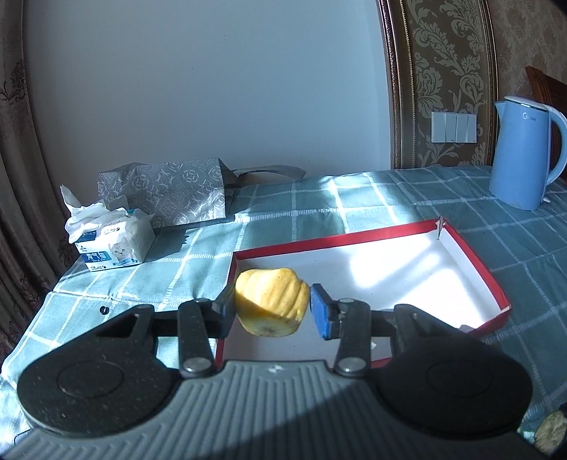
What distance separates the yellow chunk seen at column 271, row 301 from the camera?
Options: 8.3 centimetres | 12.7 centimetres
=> 12.7 centimetres
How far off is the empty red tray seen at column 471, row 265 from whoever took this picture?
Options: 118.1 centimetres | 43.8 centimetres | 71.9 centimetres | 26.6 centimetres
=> 26.6 centimetres
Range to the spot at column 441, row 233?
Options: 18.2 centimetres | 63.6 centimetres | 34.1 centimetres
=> 34.1 centimetres
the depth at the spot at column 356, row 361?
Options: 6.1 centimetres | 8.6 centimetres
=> 6.1 centimetres
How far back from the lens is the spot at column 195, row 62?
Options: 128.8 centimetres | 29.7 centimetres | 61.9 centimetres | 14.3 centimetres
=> 61.9 centimetres
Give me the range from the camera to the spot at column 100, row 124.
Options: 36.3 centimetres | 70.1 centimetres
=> 70.1 centimetres
